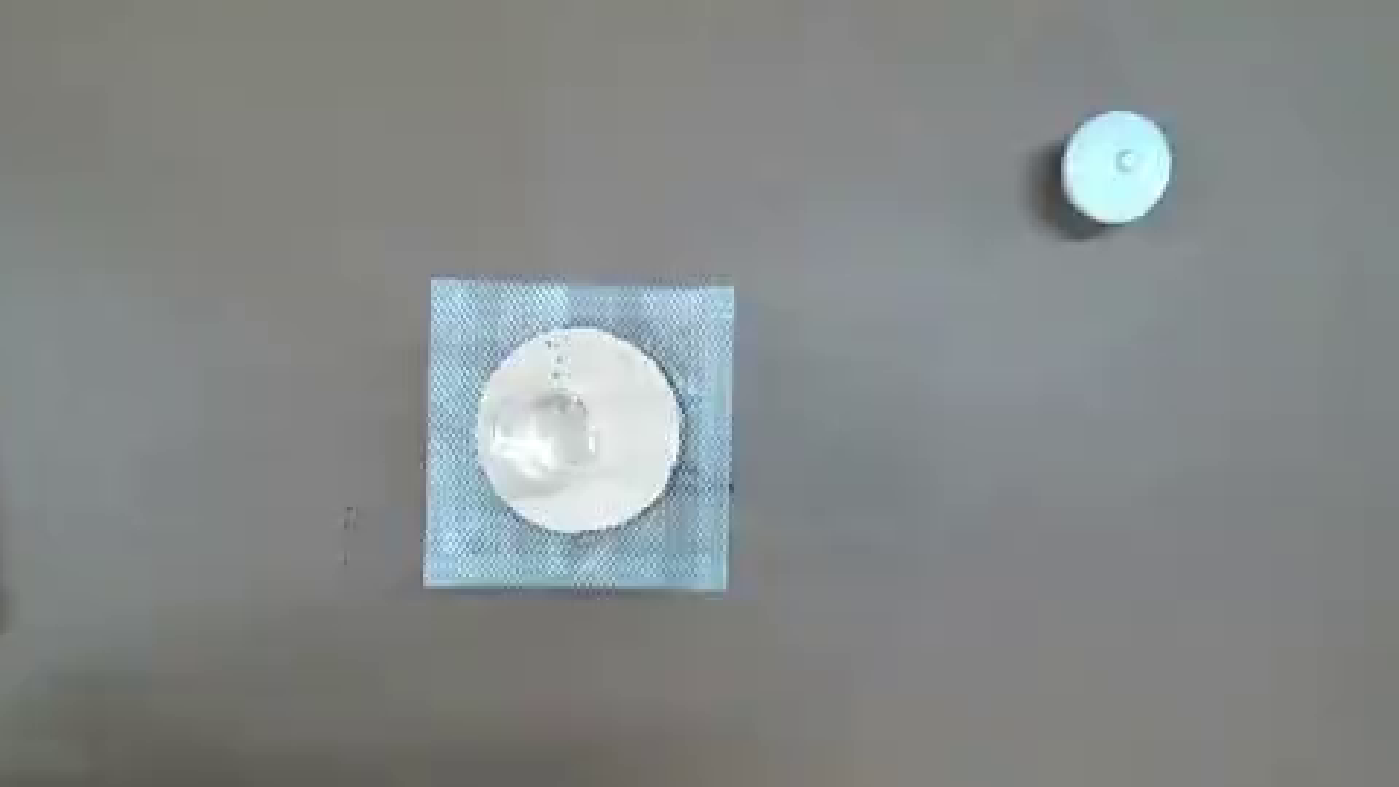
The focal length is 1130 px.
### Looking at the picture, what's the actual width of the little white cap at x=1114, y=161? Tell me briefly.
Probably around 51 mm.

